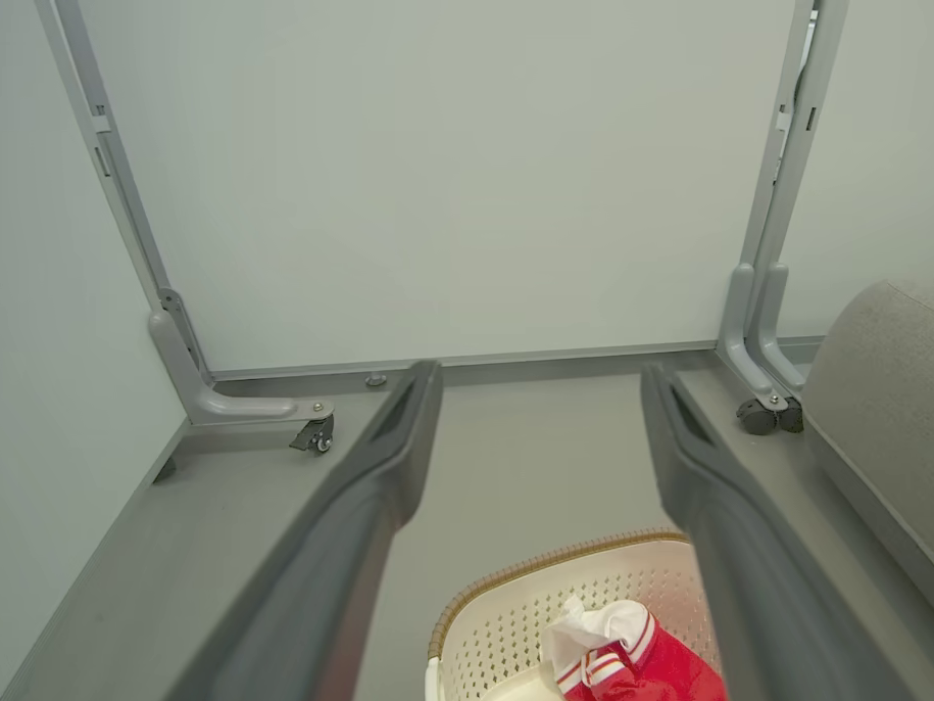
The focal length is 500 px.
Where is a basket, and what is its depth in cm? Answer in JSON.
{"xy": [491, 691], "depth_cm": 48.9}
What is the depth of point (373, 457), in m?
0.083
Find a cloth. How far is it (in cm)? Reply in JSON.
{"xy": [645, 691], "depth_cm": 42.1}
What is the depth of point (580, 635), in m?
0.469
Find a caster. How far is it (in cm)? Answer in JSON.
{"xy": [758, 420], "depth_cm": 83.5}
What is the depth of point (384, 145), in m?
0.714
